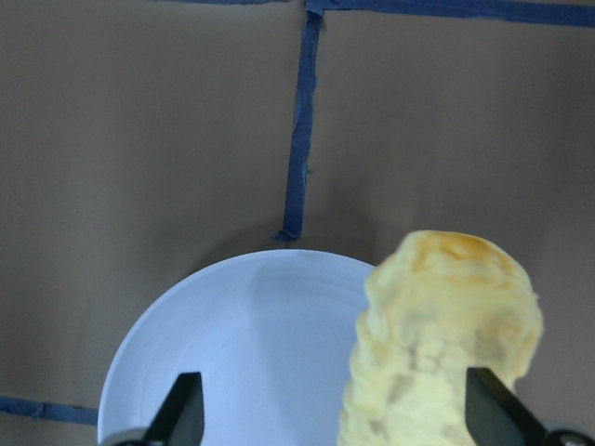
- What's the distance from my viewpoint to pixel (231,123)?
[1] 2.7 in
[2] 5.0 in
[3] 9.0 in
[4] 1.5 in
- 3
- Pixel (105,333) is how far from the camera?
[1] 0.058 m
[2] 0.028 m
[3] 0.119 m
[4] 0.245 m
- 4
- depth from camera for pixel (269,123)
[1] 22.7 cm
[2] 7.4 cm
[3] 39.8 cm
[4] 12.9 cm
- 1
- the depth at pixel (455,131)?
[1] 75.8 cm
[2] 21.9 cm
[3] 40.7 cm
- 2
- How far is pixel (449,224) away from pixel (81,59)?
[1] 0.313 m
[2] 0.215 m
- 2
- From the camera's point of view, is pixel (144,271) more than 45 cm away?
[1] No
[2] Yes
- 1
